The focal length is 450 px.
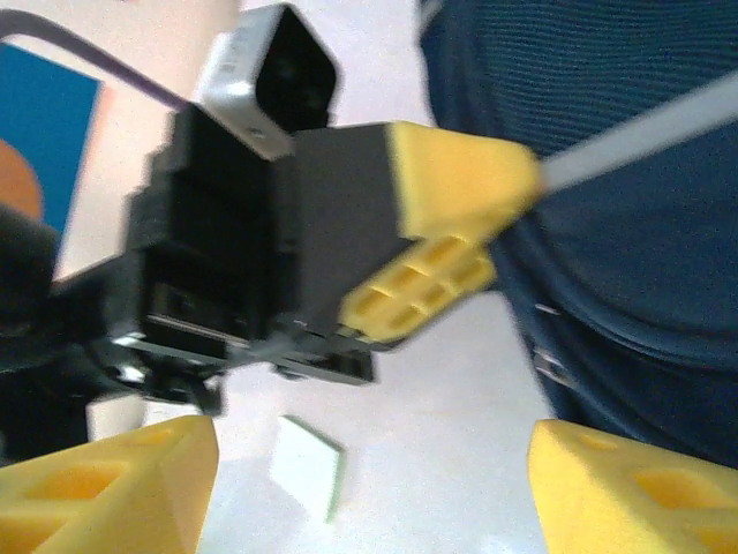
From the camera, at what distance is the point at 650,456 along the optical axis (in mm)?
73

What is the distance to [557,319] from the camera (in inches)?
4.24

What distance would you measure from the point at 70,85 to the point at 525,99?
0.634 meters

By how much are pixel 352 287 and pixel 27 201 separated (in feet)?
2.014

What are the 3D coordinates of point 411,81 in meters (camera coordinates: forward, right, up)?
(0.334, 0.033, 0.145)

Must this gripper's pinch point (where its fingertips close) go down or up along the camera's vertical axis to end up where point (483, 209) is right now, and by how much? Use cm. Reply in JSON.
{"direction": "up", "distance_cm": 5.0}

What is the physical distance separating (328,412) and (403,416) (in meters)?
0.075

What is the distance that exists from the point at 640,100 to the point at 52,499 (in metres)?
0.140

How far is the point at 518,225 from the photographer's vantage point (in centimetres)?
11.8

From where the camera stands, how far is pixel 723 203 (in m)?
0.093

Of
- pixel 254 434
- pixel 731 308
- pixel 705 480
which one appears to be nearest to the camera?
pixel 705 480

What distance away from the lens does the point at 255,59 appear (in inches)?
6.04

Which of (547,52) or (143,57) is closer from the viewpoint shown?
(547,52)

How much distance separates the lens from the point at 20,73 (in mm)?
533

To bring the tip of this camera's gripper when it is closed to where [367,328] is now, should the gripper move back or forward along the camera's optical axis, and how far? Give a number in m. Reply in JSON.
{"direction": "forward", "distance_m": 0.039}

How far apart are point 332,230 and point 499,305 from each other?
0.506 feet

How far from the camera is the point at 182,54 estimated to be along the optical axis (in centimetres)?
64.4

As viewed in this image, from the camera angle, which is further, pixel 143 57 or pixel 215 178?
pixel 143 57

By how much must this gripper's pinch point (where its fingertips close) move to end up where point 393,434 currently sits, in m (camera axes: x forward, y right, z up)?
(0.191, 0.016, -0.066)

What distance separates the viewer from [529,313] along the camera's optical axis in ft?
0.365

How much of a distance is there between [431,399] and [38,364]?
194 millimetres

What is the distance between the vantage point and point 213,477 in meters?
0.095

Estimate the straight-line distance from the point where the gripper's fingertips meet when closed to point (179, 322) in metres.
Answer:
0.057

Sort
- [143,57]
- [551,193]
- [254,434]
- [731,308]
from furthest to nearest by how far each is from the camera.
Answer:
[143,57]
[254,434]
[551,193]
[731,308]

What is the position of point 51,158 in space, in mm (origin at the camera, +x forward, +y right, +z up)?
(563, -396, 149)

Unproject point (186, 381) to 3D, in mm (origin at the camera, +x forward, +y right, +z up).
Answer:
(159, -64, -37)

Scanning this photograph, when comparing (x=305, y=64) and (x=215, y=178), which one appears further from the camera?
(x=305, y=64)
